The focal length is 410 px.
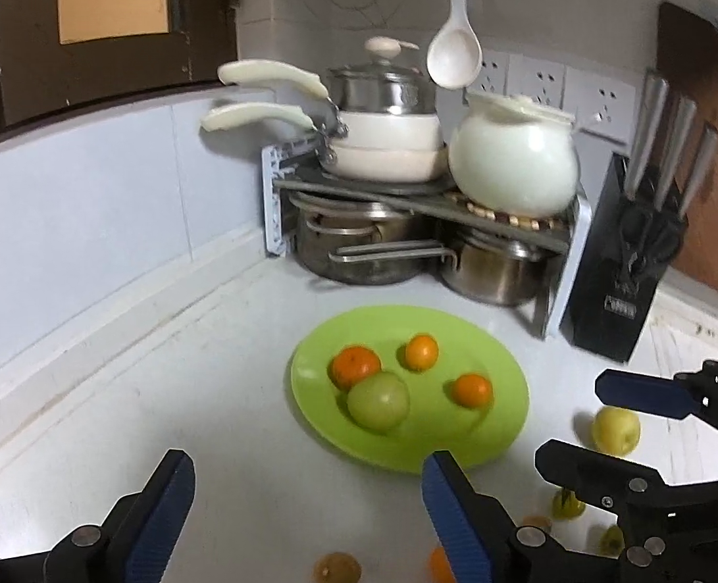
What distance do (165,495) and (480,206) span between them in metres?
0.43

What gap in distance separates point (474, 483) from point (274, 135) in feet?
1.65

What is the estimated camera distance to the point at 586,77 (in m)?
0.46

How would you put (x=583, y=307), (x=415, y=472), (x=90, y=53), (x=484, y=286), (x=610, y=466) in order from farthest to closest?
1. (x=484, y=286)
2. (x=583, y=307)
3. (x=90, y=53)
4. (x=415, y=472)
5. (x=610, y=466)

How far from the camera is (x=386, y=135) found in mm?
457

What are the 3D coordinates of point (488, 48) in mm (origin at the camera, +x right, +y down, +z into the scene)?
(202, -367, 505)

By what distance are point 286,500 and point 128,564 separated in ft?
0.74

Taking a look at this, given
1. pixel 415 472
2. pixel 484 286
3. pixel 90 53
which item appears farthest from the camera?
pixel 484 286

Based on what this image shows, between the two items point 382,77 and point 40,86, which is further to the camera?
point 382,77

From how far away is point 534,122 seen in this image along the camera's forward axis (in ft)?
1.18

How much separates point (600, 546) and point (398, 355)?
0.873ft

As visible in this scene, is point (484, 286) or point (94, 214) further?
point (484, 286)

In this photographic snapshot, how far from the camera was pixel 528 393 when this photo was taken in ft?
1.13

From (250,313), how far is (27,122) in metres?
0.34

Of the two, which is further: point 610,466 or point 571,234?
point 571,234

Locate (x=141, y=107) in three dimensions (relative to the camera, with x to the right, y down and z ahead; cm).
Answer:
(-22.1, -20.6, 35.5)

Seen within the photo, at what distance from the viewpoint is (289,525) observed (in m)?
0.24

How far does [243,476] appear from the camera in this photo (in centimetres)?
27.2

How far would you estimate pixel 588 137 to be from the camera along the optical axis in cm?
50.0

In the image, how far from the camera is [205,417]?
0.32m

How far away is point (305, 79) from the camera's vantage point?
1.379ft

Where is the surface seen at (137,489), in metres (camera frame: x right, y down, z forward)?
(-0.167, 0.148, 0.246)

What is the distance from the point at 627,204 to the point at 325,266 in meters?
0.37
